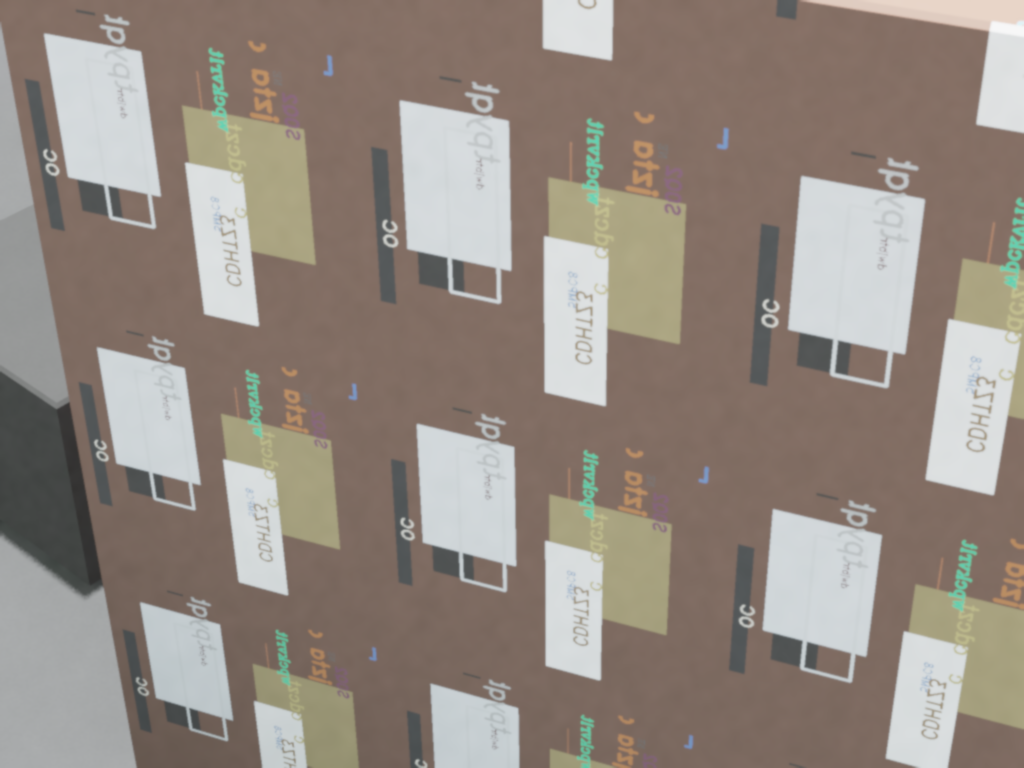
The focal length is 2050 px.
From this vantage point, how far off is point 681,582? Report lengths in centimetres.
=> 30.9 centimetres.
From this vantage point, how far off is point 966,445? Report lengths in centimetres.
=> 27.5 centimetres.
From this vantage point, how far off is point 844,125? Report lengths in centimetres.
=> 25.3 centimetres.
